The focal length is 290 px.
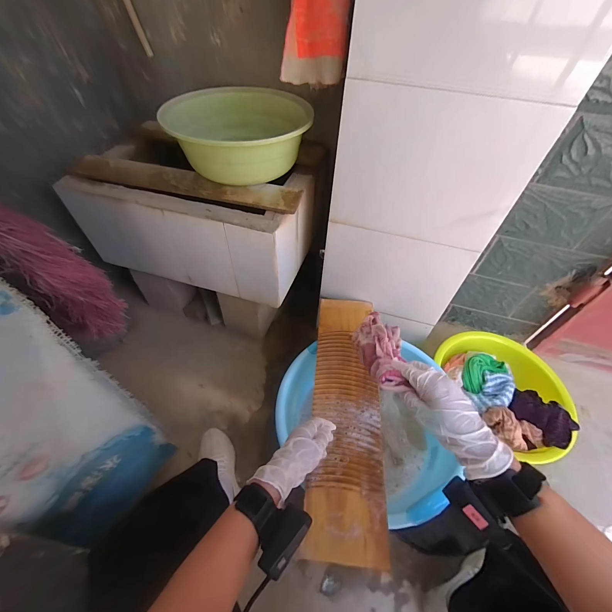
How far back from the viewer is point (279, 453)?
0.41 metres

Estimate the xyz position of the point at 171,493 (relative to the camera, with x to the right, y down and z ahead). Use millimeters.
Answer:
(-202, 281, 429)

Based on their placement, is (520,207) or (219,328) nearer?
(520,207)

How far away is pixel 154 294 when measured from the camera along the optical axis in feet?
3.18

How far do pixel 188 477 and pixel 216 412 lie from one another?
34.5 cm

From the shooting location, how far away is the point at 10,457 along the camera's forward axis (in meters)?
0.37

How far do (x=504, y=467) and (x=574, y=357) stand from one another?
88.5cm

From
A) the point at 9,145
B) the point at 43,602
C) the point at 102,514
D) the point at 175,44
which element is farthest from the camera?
the point at 175,44

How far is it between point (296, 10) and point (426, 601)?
118.9cm

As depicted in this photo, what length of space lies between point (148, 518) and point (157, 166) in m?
0.75

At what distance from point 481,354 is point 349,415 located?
0.50 meters

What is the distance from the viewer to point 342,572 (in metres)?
0.62

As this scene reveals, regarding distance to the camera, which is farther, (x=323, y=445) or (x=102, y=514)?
(x=102, y=514)

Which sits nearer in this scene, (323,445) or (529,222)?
(323,445)

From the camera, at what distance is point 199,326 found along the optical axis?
1.01 meters

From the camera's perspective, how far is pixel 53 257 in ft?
1.40

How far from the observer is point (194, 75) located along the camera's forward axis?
0.81 m

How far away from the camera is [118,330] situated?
2.130 ft

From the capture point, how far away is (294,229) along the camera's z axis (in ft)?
2.39

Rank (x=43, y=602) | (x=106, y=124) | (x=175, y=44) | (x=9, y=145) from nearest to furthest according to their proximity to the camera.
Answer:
1. (x=43, y=602)
2. (x=9, y=145)
3. (x=175, y=44)
4. (x=106, y=124)

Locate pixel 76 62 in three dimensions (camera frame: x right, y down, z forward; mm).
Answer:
(-617, -654, 767)

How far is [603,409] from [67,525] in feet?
4.47

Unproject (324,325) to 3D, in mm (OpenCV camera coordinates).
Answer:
(52, 55, 795)
